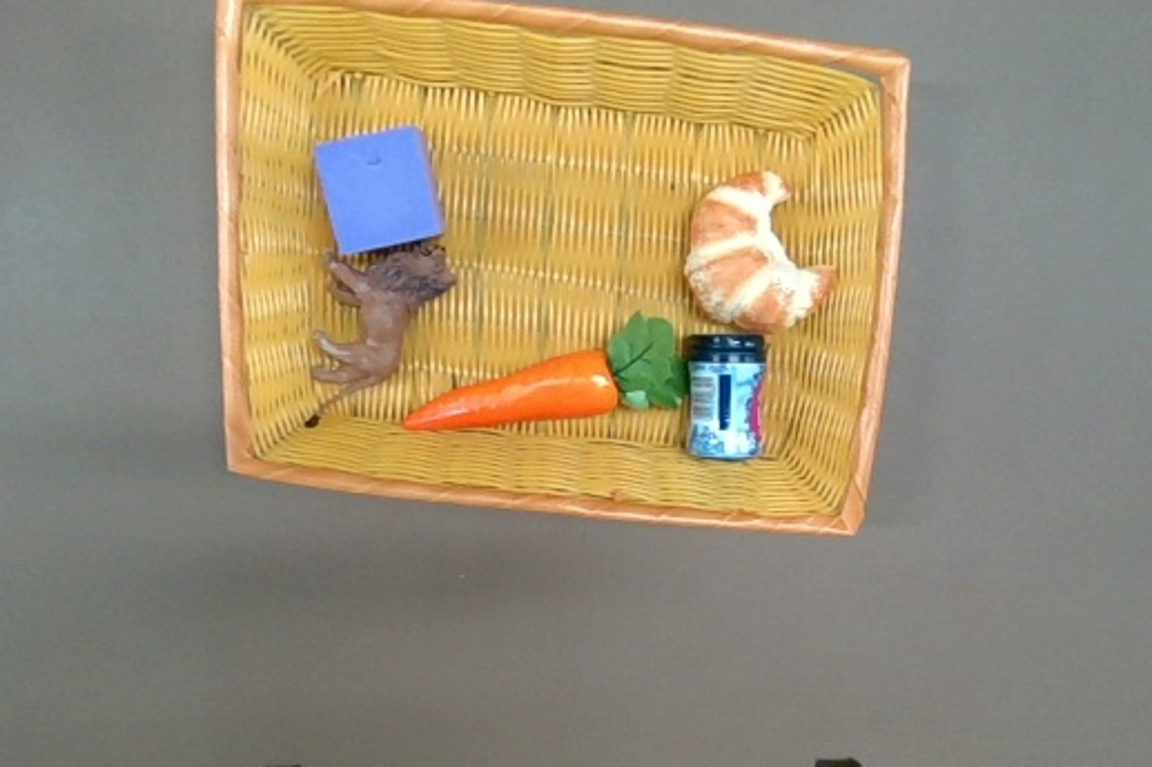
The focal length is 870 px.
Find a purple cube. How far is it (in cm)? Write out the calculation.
Pixel: (377, 179)
Opposite edges: (366, 135), (392, 246)
Size in the image = sqrt((392 - 366)^2 + (246 - 135)^2) = 114 px
Physical size ≈ 6.3 cm
Distance = focal length * physical size / size in the image = 870 * 6.3 / 114 = 48.1 cm
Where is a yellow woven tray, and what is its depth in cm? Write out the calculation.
Pixel: (580, 128)
Opposite edges: (219, 224), (893, 298)
Size in the image = sqrt((893 - 219)^2 + (298 - 224)^2) = 678 px
Physical size ≈ 39.4 cm
Distance = focal length * physical size / size in the image = 870 * 39.4 / 678 = 50.6 cm
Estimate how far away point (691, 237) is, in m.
0.54
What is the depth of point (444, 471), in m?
0.54
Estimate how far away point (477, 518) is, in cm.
59.0
